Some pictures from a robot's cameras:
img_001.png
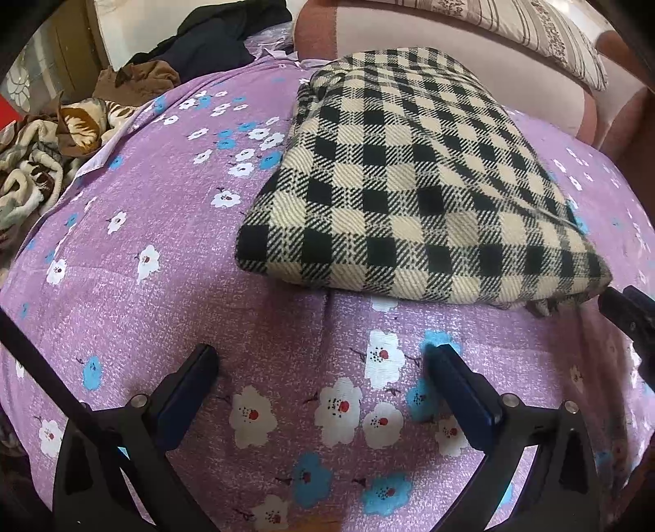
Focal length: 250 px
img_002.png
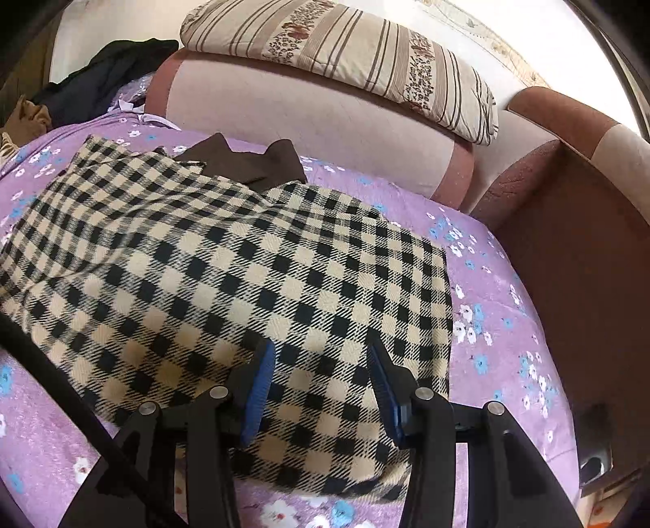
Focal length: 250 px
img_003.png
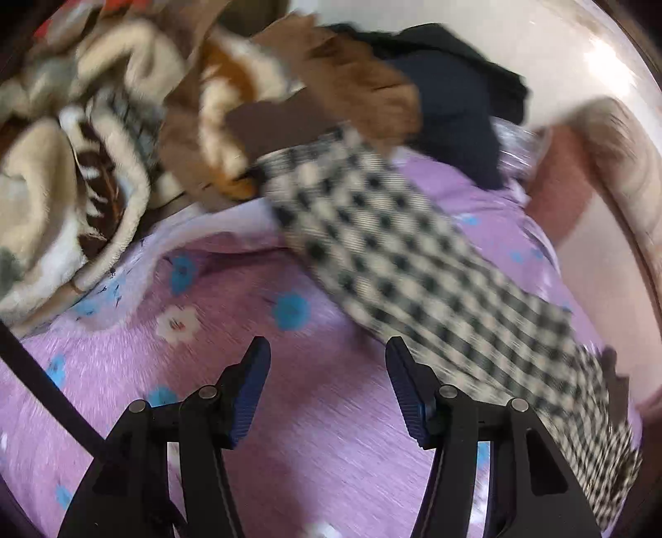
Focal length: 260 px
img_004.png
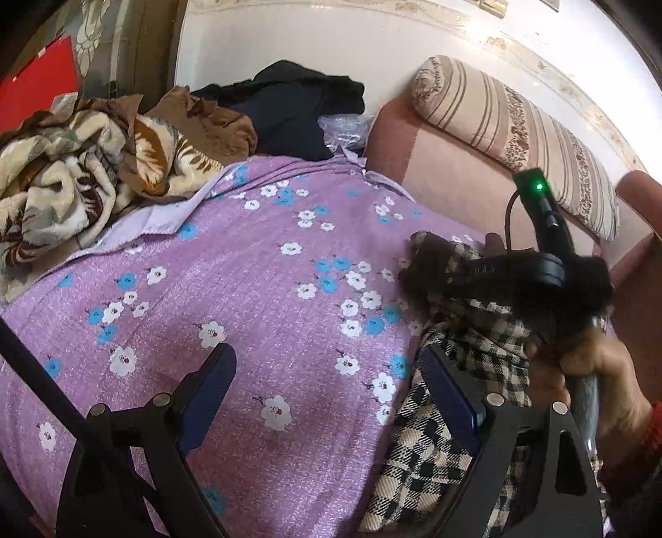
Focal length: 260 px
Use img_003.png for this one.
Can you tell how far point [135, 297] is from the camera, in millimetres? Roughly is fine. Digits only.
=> 121
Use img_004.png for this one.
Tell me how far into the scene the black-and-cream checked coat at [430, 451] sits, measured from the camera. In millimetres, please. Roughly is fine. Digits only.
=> 150
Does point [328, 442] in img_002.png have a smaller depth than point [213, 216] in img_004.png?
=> yep
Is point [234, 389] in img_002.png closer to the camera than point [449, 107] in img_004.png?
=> yep
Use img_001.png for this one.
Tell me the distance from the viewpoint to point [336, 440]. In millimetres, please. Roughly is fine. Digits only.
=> 89
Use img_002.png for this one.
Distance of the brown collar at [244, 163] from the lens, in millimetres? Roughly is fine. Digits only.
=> 304
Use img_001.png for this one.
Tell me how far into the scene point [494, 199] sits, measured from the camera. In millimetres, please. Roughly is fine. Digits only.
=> 96
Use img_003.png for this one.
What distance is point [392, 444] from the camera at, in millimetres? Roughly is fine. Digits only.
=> 130
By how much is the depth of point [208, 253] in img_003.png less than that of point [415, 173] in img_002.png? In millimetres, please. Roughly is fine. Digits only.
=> 328
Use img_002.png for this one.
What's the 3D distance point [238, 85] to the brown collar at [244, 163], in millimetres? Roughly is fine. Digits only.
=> 229
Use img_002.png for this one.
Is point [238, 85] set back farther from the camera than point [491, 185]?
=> nope
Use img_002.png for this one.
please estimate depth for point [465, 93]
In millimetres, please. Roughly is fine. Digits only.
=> 365
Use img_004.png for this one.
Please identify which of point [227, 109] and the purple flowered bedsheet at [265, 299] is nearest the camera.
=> purple flowered bedsheet at [265, 299]
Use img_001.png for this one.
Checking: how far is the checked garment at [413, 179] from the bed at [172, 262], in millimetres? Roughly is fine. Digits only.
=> 145
